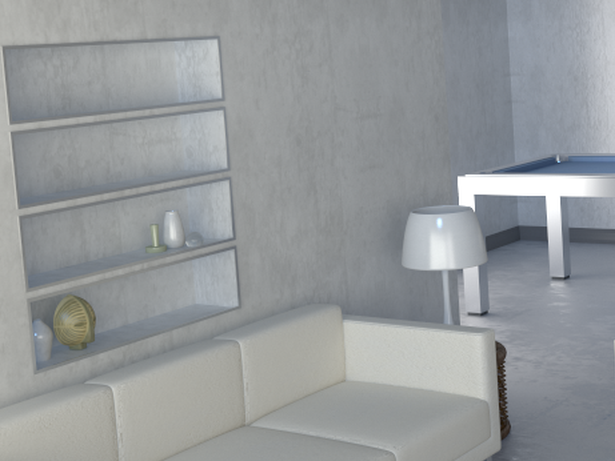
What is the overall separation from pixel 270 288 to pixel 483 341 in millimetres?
851

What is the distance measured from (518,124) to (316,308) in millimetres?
5213

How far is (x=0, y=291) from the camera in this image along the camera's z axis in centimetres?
350

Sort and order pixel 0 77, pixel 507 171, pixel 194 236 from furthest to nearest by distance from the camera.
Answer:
pixel 507 171 > pixel 194 236 > pixel 0 77

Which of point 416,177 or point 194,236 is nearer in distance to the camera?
point 194,236

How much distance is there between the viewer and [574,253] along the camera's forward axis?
8.59m

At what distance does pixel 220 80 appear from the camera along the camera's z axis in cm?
420

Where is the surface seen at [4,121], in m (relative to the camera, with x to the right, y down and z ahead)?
(-0.89, -0.32, 3.49)

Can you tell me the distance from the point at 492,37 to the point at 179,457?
593cm

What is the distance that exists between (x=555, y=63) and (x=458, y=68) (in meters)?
0.87

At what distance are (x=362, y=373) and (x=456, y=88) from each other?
14.8 feet

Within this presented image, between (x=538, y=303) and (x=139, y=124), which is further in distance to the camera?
(x=538, y=303)

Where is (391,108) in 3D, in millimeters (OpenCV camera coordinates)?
(360, -523, 5034)

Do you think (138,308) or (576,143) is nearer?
(138,308)

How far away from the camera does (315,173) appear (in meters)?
4.64

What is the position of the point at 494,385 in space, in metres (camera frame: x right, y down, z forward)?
(0.65, 0.54, 4.13)

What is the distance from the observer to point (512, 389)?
5407 mm

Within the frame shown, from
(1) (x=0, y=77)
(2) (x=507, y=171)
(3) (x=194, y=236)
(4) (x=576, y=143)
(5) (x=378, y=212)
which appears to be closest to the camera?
(1) (x=0, y=77)

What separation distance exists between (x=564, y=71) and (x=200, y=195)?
5.20 metres

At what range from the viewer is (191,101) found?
4081mm

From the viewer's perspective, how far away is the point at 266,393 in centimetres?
409

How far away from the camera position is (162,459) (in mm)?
3719

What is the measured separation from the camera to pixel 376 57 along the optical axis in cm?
494
